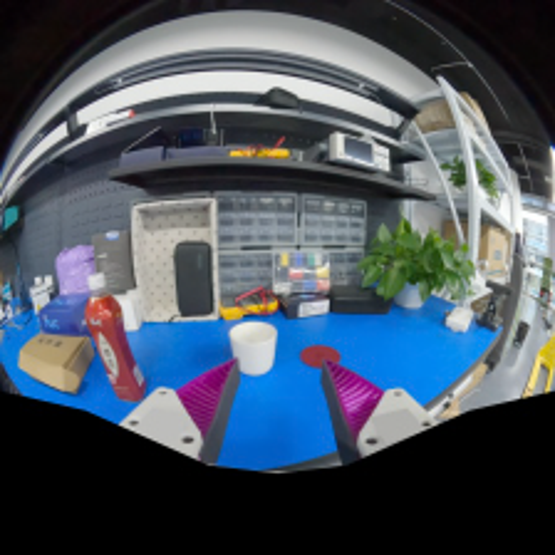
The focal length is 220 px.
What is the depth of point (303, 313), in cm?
65.4
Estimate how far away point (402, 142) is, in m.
0.847
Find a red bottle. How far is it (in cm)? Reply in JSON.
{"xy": [102, 313], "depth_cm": 22.3}
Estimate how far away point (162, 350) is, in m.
0.439
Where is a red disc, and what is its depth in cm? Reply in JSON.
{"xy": [315, 355], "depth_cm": 45.5}
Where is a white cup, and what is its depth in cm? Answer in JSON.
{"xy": [258, 345], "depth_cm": 35.2}
